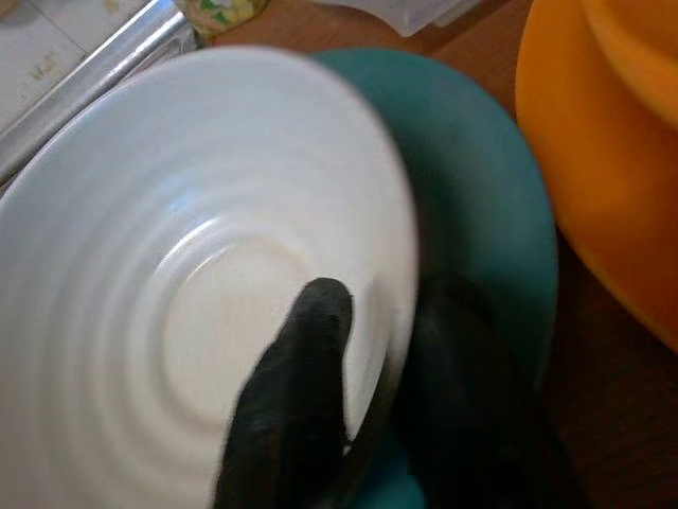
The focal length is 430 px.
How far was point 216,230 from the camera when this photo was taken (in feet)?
0.533

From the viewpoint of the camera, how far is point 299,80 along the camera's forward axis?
117 mm

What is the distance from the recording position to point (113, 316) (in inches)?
6.35

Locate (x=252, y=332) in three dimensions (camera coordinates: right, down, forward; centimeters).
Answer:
(-2.9, 2.8, 14.3)

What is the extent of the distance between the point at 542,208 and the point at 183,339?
0.417 ft

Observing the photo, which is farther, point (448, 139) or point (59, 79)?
point (59, 79)

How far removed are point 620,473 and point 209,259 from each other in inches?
5.53

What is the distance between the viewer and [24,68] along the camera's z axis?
453mm

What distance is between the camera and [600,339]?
0.108 m

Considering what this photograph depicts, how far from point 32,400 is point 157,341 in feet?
0.136

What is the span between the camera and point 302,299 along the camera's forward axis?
85 millimetres

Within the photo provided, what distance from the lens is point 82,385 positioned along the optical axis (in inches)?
5.88

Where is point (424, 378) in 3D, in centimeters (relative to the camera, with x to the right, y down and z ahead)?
(1.4, 2.1, 6.7)

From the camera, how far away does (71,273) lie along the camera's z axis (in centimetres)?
15.8

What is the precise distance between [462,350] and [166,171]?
0.430 ft

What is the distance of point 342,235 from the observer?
0.124 metres

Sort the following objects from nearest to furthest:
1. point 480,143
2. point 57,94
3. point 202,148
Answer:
point 480,143
point 202,148
point 57,94

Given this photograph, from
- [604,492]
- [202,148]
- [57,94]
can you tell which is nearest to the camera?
[604,492]

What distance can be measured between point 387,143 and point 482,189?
0.135 feet

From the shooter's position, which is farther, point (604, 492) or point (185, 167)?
point (185, 167)

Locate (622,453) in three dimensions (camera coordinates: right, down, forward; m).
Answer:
(0.067, 0.048, 0.098)

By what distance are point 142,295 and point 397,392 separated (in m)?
0.126

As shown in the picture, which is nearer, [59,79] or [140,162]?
[140,162]
